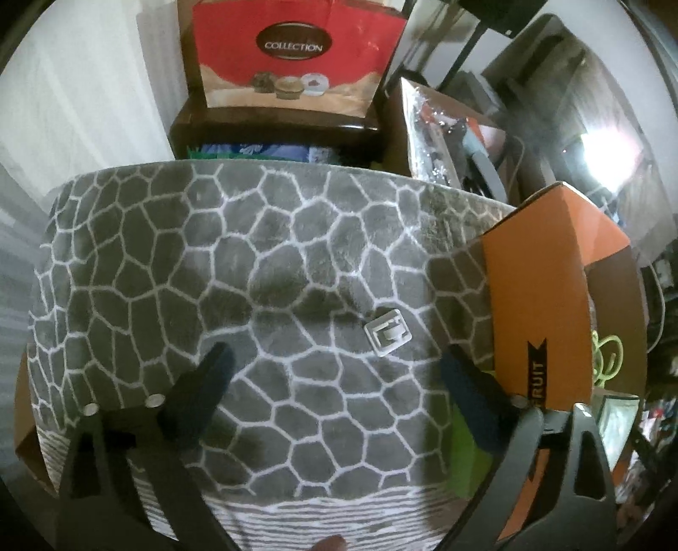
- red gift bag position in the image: (293, 55)
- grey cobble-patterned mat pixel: (237, 263)
